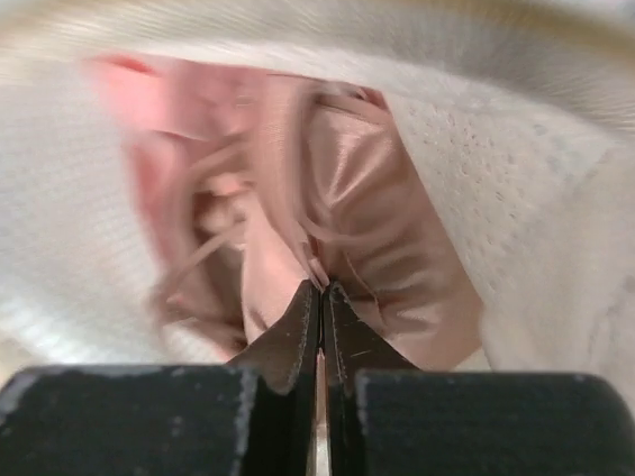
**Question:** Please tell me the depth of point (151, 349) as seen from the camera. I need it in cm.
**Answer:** Around 16.5 cm.

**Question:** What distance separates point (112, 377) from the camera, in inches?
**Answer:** Around 1.4 in.

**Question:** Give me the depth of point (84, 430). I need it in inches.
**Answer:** Around 1.3 in.

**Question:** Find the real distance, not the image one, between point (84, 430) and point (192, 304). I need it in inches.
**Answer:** Around 5.5 in.

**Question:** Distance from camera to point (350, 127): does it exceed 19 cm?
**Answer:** No.

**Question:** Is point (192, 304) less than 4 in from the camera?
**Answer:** No.

